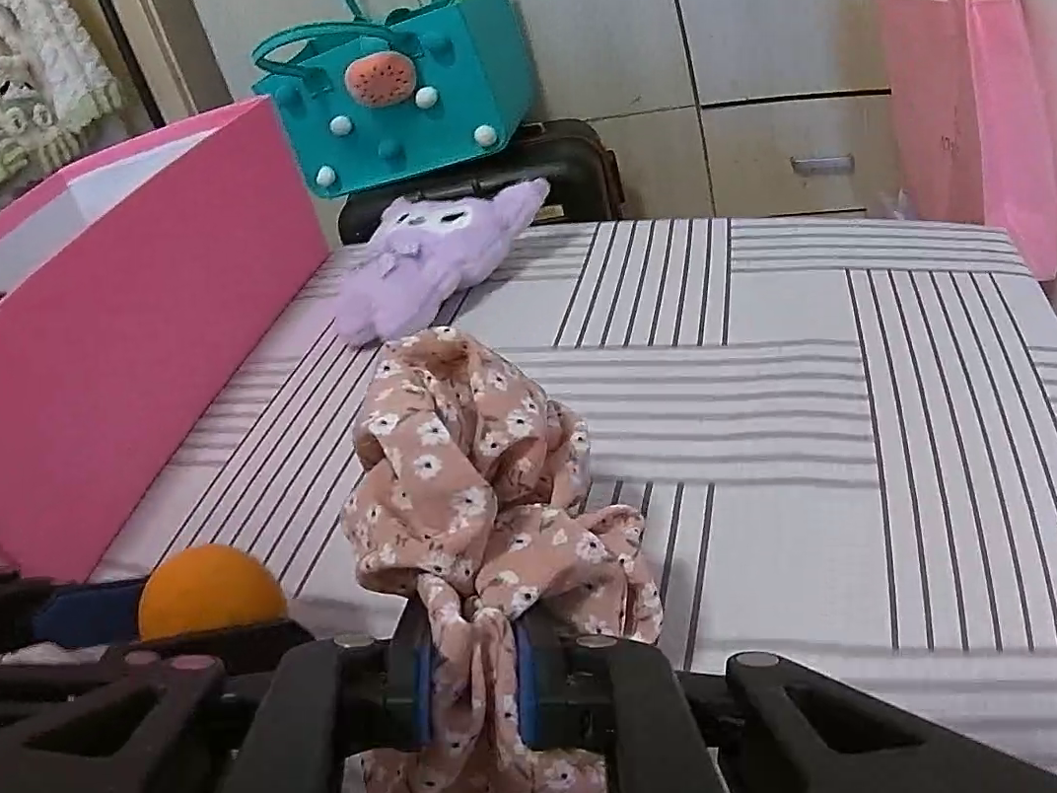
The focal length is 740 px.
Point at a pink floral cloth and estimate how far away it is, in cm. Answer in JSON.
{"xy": [462, 512], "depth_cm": 12.8}
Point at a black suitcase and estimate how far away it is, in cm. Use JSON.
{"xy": [566, 151], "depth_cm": 85.5}
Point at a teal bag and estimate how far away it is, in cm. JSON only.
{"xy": [418, 89], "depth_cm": 81.3}
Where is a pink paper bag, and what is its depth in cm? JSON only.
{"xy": [971, 120], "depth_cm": 47.7}
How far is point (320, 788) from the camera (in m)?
0.062
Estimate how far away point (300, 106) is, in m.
0.851
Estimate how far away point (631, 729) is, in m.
0.073
